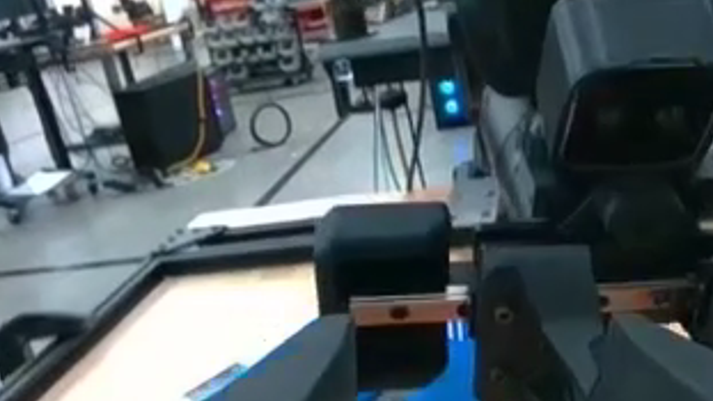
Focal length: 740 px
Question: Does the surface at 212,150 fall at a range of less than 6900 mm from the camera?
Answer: Yes.

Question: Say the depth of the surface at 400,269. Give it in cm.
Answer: It's about 20.4 cm away.

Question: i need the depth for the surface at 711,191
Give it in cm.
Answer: The depth is 21.9 cm.

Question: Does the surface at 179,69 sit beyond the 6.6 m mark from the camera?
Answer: No.

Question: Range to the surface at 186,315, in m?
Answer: About 0.642 m from the camera.

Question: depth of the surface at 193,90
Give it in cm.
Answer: Roughly 470.2 cm from the viewpoint.

